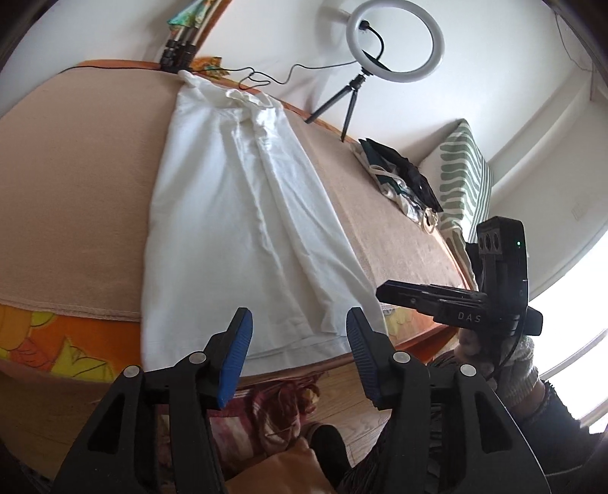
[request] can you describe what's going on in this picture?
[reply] a white piece of clothing or cloth is laid out on a table with a tan cover, seen from a camera above two black gripper jaws. another black gripper device is being held by a person on the right. there's also a light on a stand at the back, a striped cushion and a bright area on the right.
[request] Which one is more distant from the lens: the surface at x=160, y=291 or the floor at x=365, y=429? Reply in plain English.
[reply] It would be the floor at x=365, y=429.
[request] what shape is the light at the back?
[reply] it's a round ring with an open middle.
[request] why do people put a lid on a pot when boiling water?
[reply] it keeps the heat in so the water boils faster.
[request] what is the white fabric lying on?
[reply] it's lying on a table with a tan cover.
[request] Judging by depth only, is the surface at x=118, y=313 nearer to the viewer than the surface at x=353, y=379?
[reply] Yes.
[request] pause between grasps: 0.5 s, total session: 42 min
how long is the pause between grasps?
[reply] 0.5 s
